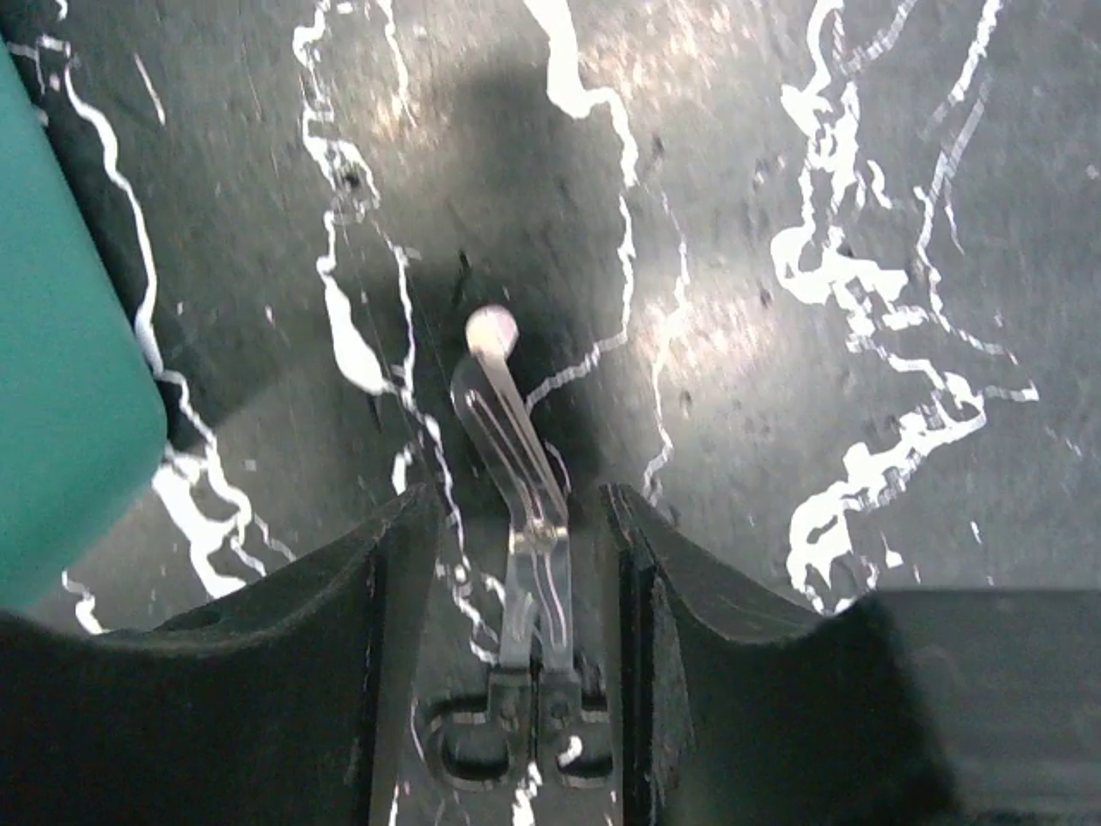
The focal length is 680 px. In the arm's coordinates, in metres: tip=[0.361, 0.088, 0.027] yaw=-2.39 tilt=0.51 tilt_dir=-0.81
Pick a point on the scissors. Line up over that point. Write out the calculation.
Scissors: pixel (534, 709)
Going straight down, the gripper lands at: (516, 474)
Error right in the picture ≈ 0.005 m
Error up in the picture ≈ -0.078 m
Picture right, in the arm's axes = (cos(yaw), sin(yaw)) = (cos(-2.39), sin(-2.39)) = (-0.731, -0.683)
Picture up, in the arm's axes = (-sin(yaw), cos(yaw)) = (0.683, -0.731)
Move = error right × picture right + error up × picture up = 0.005 × (-0.731, -0.683) + (-0.078) × (0.683, -0.731) = (-0.057, 0.054) m
Goal = tip + move = (0.361, 0.088) + (-0.057, 0.054) = (0.304, 0.142) m
Distance to move = √((-0.057)² + 0.054²) = 0.079 m
Already lined up (within 0.02 m)? 0.079 ≥ 0.02, so no
